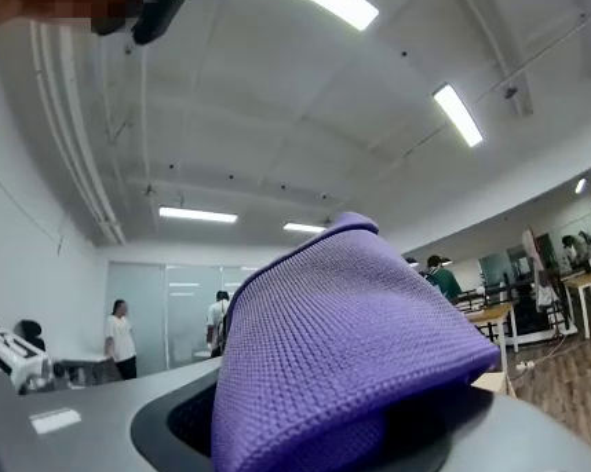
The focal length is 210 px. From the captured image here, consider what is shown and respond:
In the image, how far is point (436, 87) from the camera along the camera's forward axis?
2229 millimetres

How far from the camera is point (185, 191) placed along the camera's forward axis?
3.58 meters

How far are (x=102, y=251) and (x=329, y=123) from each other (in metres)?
4.46

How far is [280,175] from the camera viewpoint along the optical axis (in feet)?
12.70

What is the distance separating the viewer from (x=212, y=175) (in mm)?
3543

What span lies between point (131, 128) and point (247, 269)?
3.27m

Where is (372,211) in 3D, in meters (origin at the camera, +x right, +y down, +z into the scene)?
(1.894, -0.622, 4.964)

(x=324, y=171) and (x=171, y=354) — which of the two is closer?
(x=171, y=354)

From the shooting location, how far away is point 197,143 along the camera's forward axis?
285.7 cm

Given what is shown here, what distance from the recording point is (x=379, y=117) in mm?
2858

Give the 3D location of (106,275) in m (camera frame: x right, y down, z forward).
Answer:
(-3.327, 0.651, 2.864)

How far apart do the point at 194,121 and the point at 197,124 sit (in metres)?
0.06

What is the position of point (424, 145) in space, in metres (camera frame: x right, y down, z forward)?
(2.314, -1.658, 3.282)

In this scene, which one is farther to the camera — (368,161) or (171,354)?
(368,161)

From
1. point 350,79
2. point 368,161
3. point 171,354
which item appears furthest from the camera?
point 368,161

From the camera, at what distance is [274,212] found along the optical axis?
15.697 feet

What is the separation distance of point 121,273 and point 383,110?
507.1 centimetres

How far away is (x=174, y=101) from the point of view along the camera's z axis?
2.16m

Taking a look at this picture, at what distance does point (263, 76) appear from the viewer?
7.054 feet

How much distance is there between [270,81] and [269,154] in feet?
4.08

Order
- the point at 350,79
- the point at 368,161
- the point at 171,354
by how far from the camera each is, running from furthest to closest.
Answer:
the point at 368,161
the point at 171,354
the point at 350,79

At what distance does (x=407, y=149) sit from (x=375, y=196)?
1.57 meters
